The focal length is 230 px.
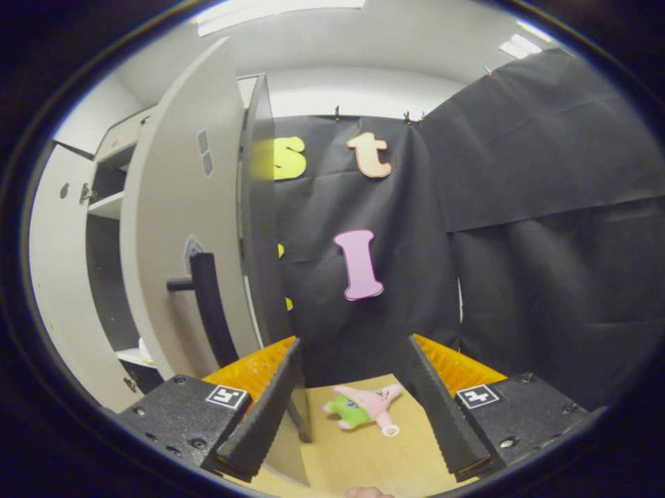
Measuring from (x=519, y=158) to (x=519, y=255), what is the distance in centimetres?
40.3

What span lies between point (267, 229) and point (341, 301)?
50.4cm

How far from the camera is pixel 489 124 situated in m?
0.583

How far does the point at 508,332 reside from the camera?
0.636 meters

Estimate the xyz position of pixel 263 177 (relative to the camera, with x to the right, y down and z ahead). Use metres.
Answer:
(-0.161, -0.187, 0.473)

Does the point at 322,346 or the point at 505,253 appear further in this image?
the point at 322,346

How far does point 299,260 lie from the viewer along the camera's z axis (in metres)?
0.877

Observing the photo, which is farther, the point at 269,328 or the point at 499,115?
the point at 499,115

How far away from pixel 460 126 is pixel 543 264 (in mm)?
755

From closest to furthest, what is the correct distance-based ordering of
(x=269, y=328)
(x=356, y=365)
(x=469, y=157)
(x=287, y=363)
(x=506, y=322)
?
(x=287, y=363)
(x=269, y=328)
(x=506, y=322)
(x=469, y=157)
(x=356, y=365)

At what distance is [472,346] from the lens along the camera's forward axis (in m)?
0.825

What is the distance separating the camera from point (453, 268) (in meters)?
0.912

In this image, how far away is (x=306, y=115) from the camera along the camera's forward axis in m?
1.006

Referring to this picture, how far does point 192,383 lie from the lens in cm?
6.7

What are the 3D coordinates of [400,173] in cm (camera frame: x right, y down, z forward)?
(31.3, -41.1, 96.4)

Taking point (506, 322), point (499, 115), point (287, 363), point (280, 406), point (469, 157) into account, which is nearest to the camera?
point (280, 406)

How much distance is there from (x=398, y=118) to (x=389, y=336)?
4.396ft

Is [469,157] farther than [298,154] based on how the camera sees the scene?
No

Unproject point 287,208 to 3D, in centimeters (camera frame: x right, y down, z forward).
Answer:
(-19.2, -19.3, 90.9)

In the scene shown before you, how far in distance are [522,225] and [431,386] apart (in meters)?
0.789

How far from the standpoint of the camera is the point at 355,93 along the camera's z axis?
106.8 centimetres

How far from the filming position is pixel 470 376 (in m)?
0.075

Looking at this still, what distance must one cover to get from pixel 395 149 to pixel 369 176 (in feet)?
0.852
